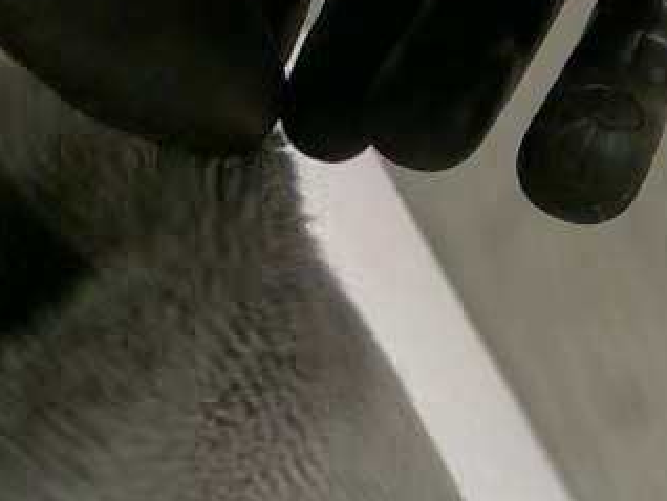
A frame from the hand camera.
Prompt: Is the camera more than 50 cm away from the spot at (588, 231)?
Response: Yes.

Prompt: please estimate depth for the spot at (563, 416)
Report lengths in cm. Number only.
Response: 61.6

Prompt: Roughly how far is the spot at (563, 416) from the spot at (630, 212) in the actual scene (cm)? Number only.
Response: 15.7

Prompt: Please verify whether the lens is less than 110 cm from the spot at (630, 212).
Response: Yes.

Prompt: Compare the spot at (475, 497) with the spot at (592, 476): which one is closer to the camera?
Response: spot at (475, 497)

